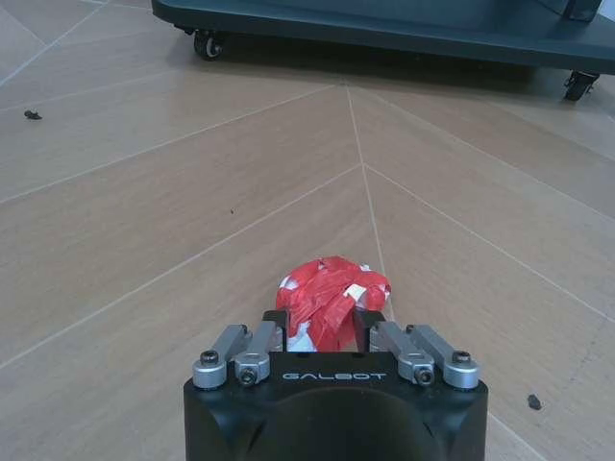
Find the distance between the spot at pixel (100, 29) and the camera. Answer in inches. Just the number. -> 21.7
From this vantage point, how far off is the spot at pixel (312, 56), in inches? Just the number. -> 22.7
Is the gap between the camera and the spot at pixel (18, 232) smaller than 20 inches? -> yes
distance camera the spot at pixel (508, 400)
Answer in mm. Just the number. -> 233
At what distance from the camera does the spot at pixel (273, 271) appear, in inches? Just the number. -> 11.0
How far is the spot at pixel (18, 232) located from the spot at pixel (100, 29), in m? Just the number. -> 0.417
